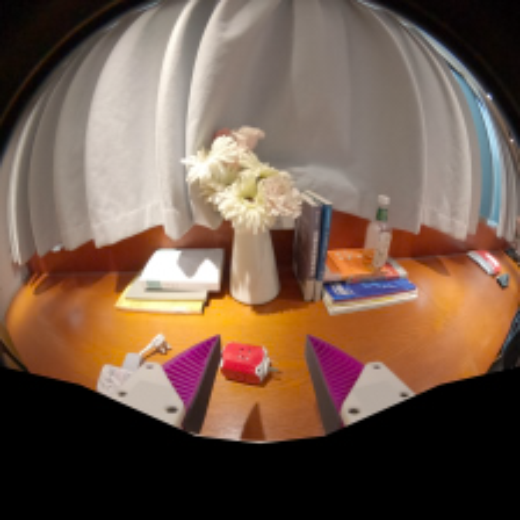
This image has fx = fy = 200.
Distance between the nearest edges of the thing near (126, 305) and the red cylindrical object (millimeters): 160
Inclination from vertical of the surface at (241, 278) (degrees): 14
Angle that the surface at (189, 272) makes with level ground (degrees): 9
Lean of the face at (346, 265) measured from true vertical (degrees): 89
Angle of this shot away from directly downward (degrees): 61
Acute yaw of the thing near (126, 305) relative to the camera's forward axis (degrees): 89
